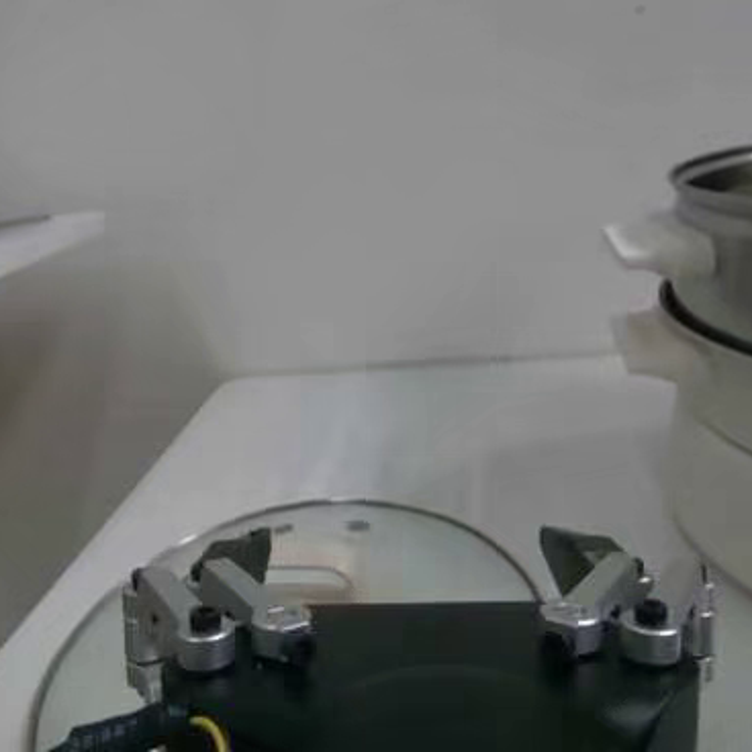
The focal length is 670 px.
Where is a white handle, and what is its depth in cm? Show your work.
Location: (654, 244)
Edge pixels: (609, 245), (712, 245)
Apparent span = 712 − 609 = 103 px
Real span ≈ 5.1 cm
Depth = focal length × real span / apparent span = 670 × 5.1 / 103 = 33.2 cm
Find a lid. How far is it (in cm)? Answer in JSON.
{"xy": [377, 571], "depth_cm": 42.9}
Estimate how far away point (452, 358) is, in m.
0.740
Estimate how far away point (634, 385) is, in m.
0.635
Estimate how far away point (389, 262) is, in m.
0.706
